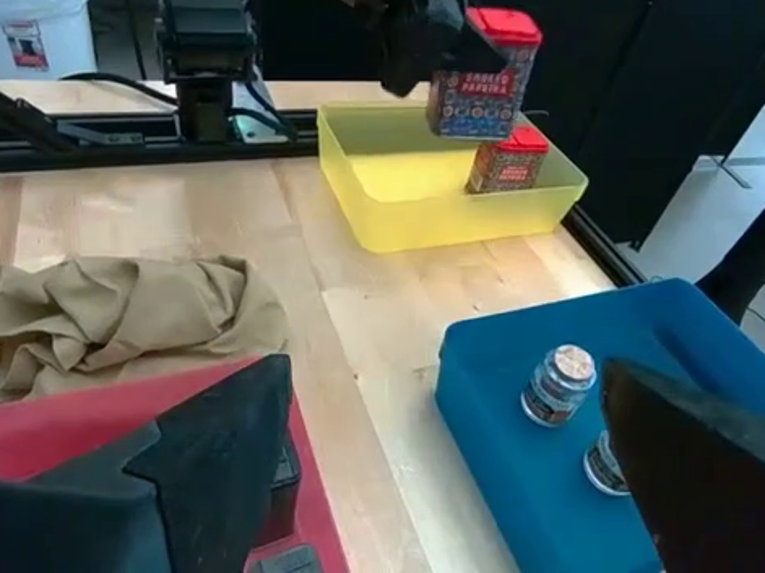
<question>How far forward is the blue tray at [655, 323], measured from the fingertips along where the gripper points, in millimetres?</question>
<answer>345</answer>
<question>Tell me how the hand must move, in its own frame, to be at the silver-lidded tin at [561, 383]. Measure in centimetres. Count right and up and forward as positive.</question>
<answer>(10.8, -14.2, 22.8)</answer>
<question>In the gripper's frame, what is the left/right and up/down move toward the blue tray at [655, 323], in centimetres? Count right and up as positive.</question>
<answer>(23.1, -14.9)</answer>
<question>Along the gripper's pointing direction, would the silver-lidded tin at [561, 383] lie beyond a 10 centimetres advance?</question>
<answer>yep</answer>
